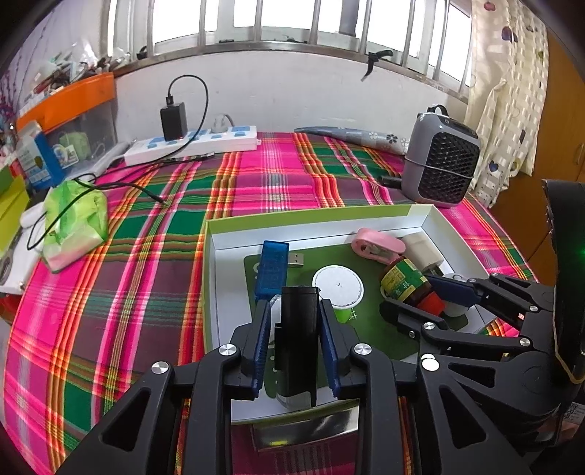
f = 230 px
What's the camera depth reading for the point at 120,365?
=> 11.2 cm.
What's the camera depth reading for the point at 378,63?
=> 42.4 cm.
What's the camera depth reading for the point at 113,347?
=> 12.0 cm.
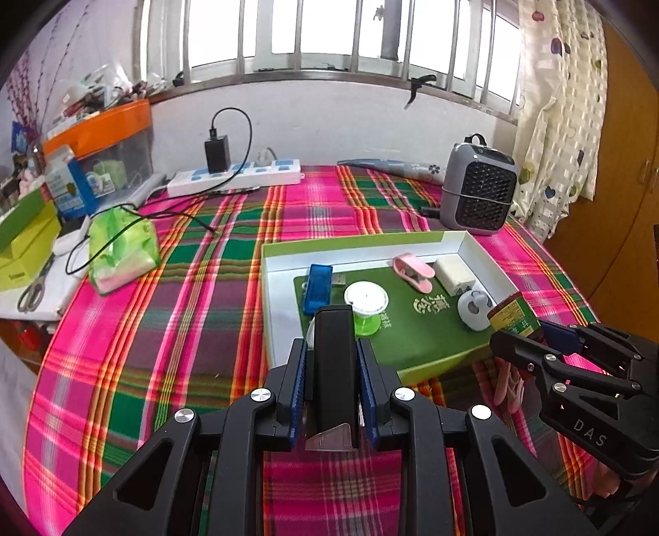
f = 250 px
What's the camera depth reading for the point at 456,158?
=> 27.5 cm.
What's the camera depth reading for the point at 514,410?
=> 14.1 cm.
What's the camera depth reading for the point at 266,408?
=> 7.2 cm.
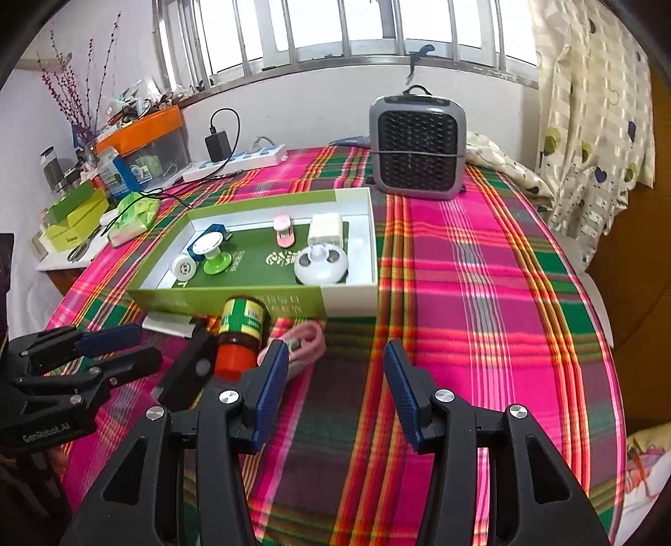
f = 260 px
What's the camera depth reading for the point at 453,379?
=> 14.5 cm.
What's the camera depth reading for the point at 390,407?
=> 14.0 cm.
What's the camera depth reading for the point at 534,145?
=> 49.5 cm.
